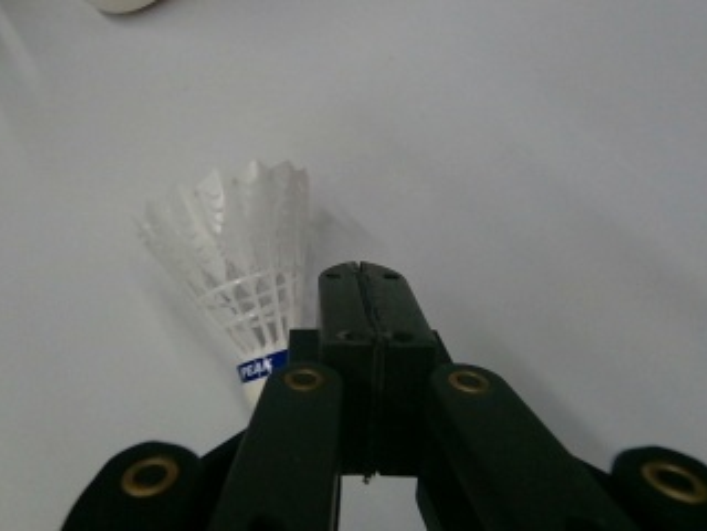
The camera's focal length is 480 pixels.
what depth is the spot at pixel (65, 297) at
[m]
0.195 m.
What's farther from the viewpoint: the spot at pixel (522, 36) or the spot at pixel (507, 348)?
The spot at pixel (522, 36).
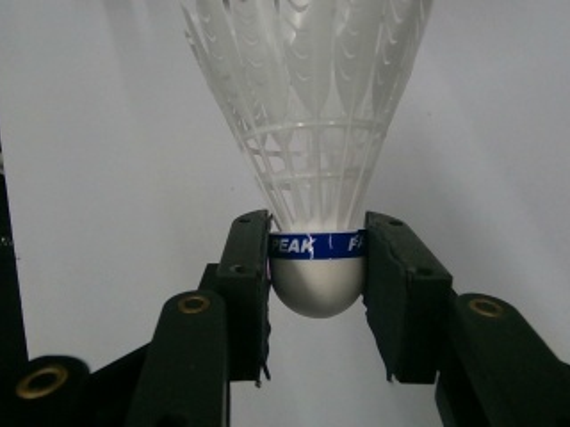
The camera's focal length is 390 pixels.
what depth is the spot at pixel (504, 290) at
[m]
0.197 m.
What's farther from the viewpoint: the spot at pixel (569, 386) or the spot at pixel (301, 182)?
The spot at pixel (301, 182).
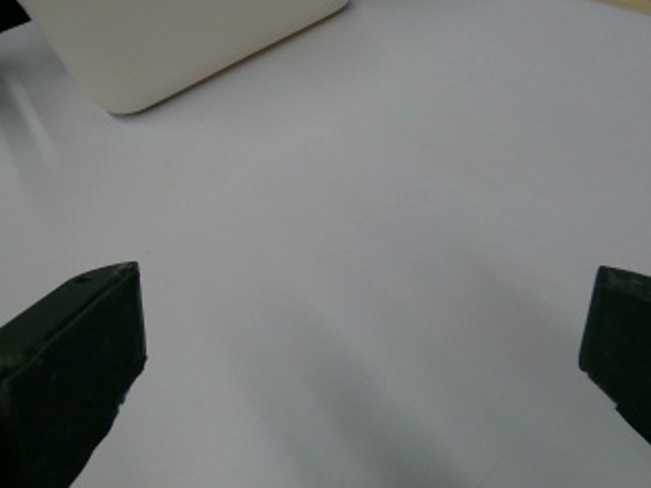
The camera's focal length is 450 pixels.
what depth is the spot at pixel (581, 427) at
[m]
0.160 m.
What's farther from the viewpoint: the spot at pixel (268, 110) or the spot at pixel (563, 344)?
The spot at pixel (268, 110).
